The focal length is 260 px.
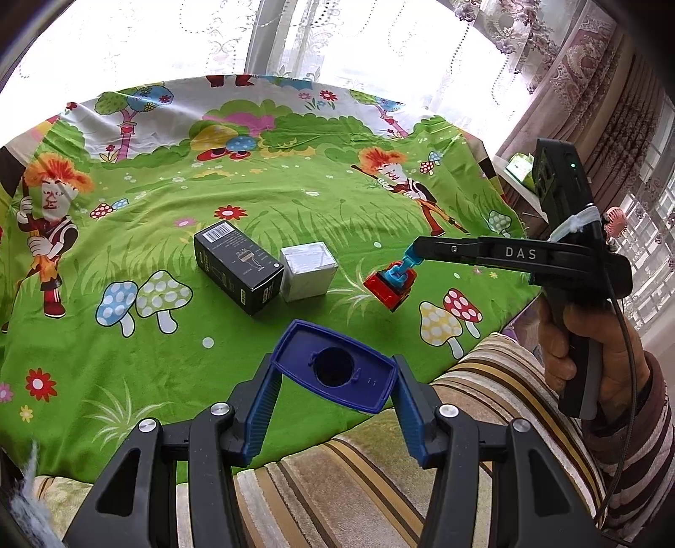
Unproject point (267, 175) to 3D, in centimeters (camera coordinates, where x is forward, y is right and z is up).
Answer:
(37.1, -10.2, 18.2)

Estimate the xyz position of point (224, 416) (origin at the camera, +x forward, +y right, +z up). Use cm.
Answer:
(7.1, -3.5, -4.0)

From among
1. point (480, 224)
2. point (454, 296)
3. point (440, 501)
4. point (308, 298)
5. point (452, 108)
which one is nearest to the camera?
point (440, 501)

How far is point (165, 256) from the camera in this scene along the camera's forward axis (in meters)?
0.228

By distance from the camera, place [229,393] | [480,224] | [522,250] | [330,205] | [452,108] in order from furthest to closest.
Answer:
[452,108] → [480,224] → [330,205] → [229,393] → [522,250]

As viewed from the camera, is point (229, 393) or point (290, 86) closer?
point (229, 393)

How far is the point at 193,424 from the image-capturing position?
65 millimetres

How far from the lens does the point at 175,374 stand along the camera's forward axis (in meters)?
0.169

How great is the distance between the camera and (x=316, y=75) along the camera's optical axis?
0.463 meters

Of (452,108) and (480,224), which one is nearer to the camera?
(480,224)

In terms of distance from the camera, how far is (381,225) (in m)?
0.354

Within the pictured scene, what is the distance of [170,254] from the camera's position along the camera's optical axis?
0.231m

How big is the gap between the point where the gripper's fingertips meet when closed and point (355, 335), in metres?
0.111

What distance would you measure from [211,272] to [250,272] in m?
0.050

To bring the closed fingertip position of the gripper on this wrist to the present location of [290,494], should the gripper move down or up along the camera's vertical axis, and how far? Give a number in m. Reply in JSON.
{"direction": "down", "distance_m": 0.076}

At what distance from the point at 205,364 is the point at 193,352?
0.050 ft

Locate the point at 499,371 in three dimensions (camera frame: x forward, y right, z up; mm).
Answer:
(195, 152, -73)

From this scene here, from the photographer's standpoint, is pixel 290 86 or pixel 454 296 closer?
pixel 454 296

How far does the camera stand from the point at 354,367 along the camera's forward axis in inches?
3.97

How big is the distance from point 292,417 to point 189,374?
0.286 ft

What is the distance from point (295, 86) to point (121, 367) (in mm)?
610

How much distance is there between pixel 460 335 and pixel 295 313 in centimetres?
18.8

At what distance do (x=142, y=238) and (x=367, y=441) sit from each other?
0.988ft

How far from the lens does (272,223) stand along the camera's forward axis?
30.2 cm

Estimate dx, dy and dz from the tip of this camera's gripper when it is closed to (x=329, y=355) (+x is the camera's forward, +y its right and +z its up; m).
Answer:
(-0.025, -0.001, 0.008)

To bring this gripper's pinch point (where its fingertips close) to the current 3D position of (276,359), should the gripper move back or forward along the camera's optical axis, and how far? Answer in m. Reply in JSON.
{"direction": "back", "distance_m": 0.029}

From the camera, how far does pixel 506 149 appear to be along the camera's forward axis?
0.752 meters
